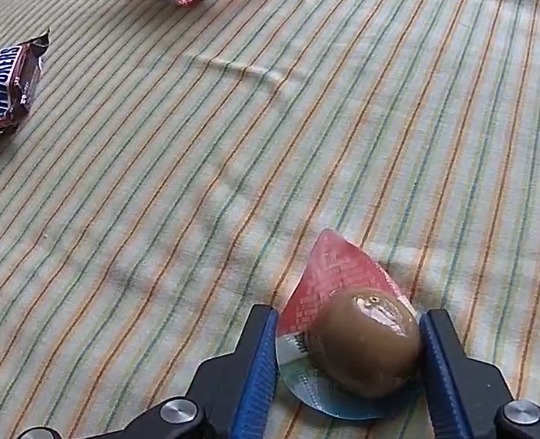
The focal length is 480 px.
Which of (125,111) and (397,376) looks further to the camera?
(125,111)

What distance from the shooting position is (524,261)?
5.10 inches

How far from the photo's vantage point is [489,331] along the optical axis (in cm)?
11.9

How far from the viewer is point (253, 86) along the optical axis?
0.631 feet

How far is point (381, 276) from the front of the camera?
0.12 metres

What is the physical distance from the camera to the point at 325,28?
0.21m

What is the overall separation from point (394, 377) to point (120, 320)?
0.08 metres

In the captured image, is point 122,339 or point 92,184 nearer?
point 122,339

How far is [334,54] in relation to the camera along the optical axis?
19.7cm

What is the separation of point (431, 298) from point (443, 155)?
2.21 inches

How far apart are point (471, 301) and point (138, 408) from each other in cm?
9.8

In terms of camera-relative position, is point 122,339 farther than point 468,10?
No

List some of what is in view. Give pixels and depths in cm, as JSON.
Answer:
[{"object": "brown jelly cup", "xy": [361, 350], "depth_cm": 10.7}]

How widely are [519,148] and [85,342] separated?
16.0cm

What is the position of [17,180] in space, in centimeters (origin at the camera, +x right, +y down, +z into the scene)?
(-10.9, -1.5, 18.4)

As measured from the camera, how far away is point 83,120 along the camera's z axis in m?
0.20

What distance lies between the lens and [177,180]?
0.17 metres

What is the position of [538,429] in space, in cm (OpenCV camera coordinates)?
(4.3, 3.6, 6.5)
